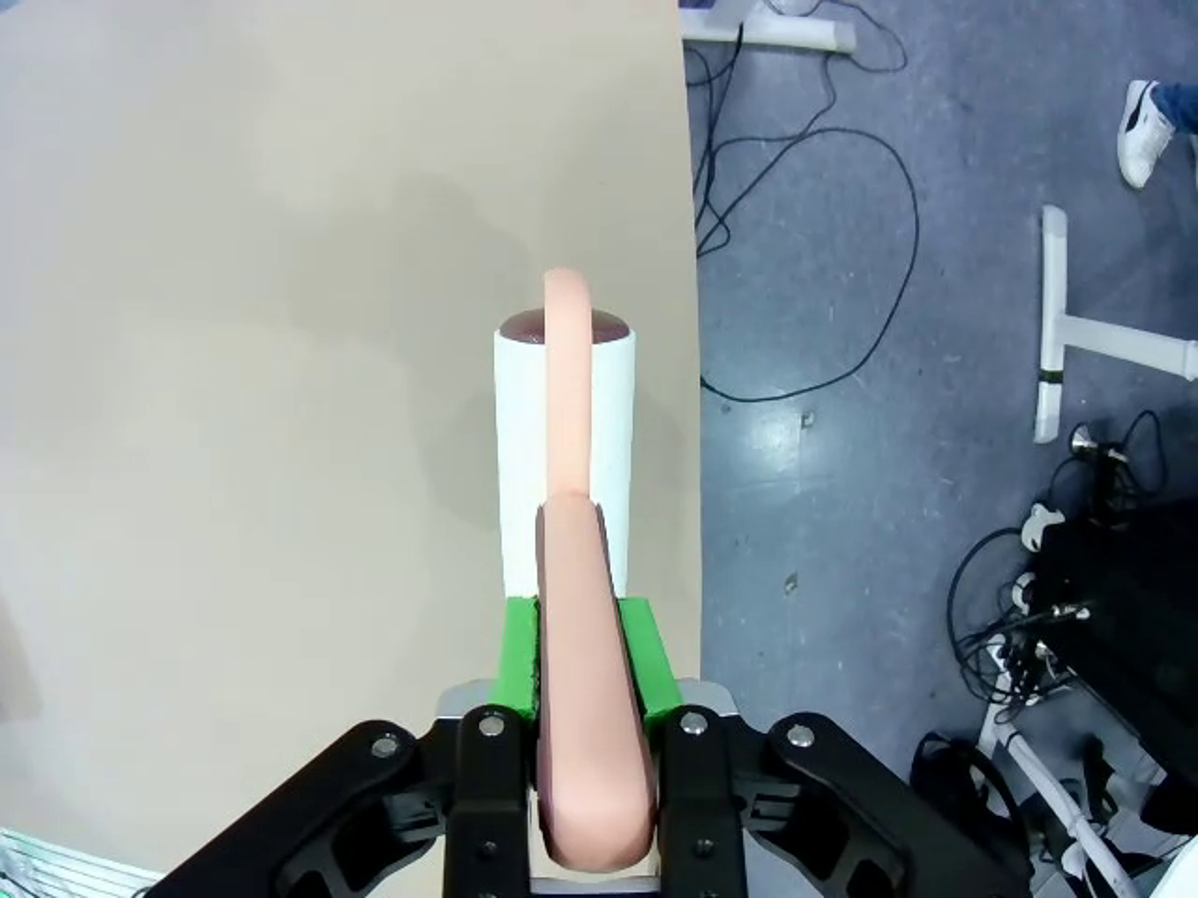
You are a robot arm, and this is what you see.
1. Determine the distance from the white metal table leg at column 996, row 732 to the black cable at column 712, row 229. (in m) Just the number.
1.308
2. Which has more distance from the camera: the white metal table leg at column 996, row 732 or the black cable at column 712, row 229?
white metal table leg
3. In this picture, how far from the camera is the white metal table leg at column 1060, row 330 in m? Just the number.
1.060
